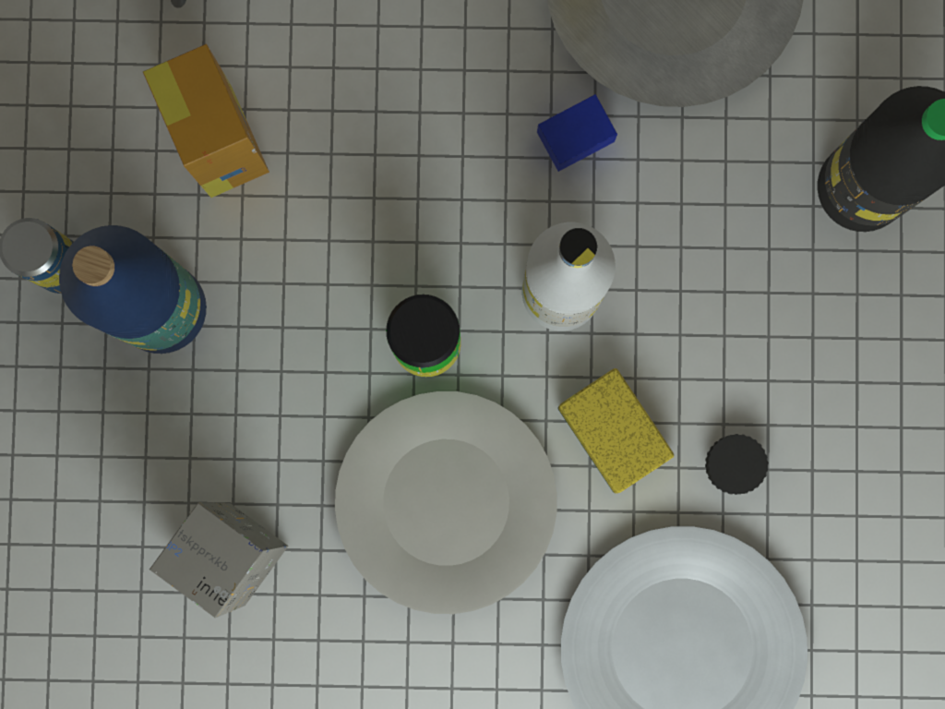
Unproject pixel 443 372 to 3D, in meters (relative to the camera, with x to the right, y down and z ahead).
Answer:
(-0.028, 0.017, 1.723)

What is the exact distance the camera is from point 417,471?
5.631 ft

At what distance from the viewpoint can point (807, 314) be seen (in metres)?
1.732

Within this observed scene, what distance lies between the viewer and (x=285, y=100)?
1.751 metres

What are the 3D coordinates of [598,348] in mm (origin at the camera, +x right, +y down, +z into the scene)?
(121, -6, 1730)

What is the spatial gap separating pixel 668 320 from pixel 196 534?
0.505 metres

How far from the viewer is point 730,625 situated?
5.587ft

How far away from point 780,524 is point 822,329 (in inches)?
7.55

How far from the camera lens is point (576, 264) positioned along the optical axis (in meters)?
1.433

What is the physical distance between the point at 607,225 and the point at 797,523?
1.107 feet

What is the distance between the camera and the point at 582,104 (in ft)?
5.613

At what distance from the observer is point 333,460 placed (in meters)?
1.722

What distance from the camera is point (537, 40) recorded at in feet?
5.759

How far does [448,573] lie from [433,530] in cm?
4.3

